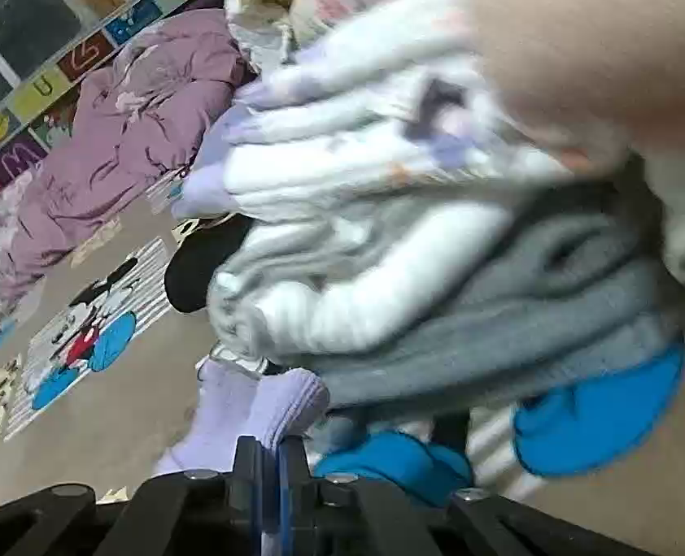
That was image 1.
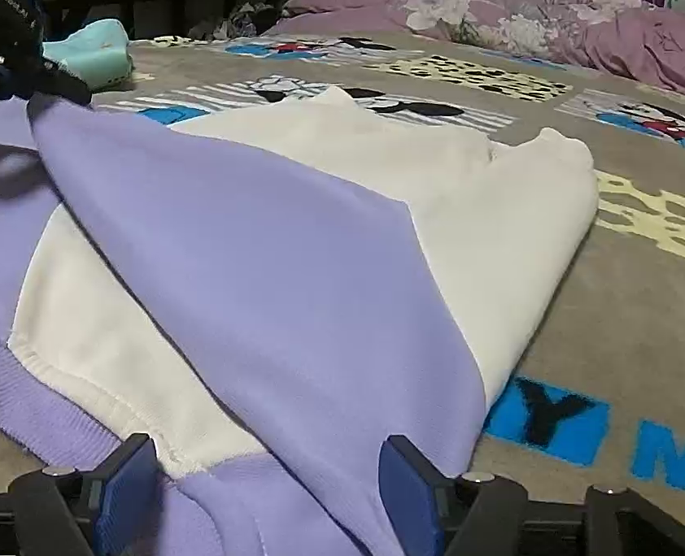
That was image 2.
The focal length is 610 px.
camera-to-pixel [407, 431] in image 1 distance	0.319 m
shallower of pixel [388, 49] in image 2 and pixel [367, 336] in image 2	pixel [367, 336] in image 2
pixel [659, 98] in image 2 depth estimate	1.008 m
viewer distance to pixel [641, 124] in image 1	0.137 m
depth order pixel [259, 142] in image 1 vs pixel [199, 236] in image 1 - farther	pixel [199, 236] in image 1
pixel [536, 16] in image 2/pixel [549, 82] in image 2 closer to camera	pixel [549, 82] in image 2
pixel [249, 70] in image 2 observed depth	0.707 m
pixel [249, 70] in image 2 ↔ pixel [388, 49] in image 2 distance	0.454 m
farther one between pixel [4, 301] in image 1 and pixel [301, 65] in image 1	pixel [4, 301] in image 1
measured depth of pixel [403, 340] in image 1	0.290 m
